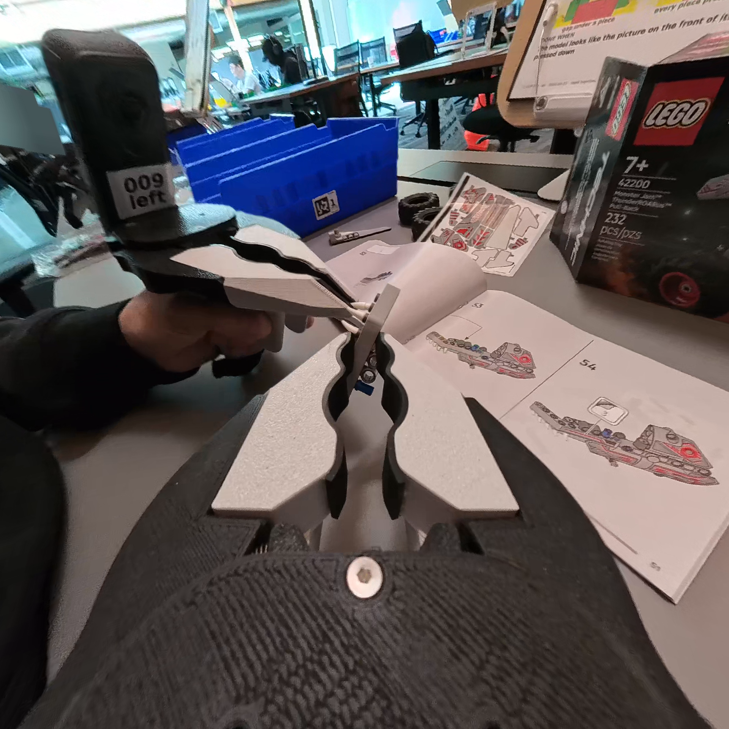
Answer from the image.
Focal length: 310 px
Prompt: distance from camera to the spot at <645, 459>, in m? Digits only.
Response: 0.161

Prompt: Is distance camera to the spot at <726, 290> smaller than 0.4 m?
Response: yes

